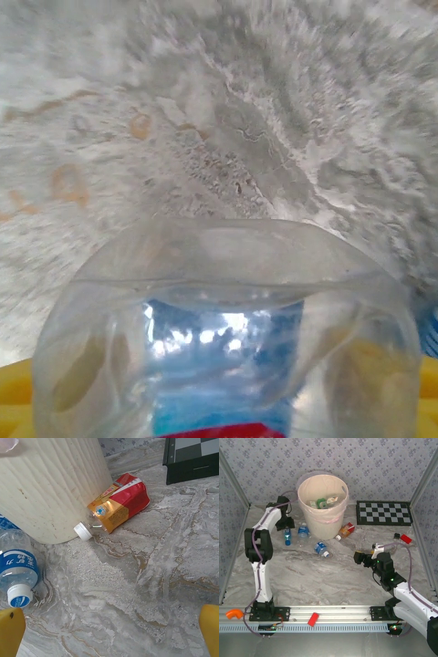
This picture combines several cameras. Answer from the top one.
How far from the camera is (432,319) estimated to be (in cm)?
14.0

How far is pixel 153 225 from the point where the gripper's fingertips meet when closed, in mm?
57

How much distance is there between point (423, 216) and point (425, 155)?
22 millimetres

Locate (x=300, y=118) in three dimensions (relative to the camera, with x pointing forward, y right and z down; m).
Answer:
(0.124, 0.028, -0.035)

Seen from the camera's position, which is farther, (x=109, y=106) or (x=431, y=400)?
(x=109, y=106)

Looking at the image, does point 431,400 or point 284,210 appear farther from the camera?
point 284,210

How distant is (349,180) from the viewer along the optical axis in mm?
128

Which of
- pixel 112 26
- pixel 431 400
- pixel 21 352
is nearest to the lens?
pixel 431 400

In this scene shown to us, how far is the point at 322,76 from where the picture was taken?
121 millimetres

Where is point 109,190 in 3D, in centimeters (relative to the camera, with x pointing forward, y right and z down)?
(13.0, -4.0, -1.0)

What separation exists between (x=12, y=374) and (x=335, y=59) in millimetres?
126

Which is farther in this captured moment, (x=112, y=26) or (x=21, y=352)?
(x=21, y=352)

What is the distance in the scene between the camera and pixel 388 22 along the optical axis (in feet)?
0.384

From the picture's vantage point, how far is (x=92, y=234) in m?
0.133

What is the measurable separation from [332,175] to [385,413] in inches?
3.32

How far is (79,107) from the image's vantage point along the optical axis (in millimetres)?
124

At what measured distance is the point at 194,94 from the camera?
0.123 m

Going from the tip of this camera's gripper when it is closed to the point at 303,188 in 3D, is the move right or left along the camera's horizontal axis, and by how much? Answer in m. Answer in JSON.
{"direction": "right", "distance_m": 0.029}

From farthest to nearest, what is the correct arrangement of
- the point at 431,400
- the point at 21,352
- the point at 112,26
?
the point at 21,352 → the point at 112,26 → the point at 431,400

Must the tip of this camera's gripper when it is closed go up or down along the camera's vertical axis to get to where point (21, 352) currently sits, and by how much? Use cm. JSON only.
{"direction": "down", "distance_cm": 1.9}

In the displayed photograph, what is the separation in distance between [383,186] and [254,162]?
0.048 metres

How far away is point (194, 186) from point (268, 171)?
0.027m

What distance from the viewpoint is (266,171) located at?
0.128m

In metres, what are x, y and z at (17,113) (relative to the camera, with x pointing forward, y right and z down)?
(0.124, -0.071, -0.037)

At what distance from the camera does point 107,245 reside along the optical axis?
13.4cm

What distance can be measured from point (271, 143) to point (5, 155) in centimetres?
9.5

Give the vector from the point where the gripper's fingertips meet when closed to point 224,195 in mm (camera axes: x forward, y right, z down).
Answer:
(37, 1, -44)
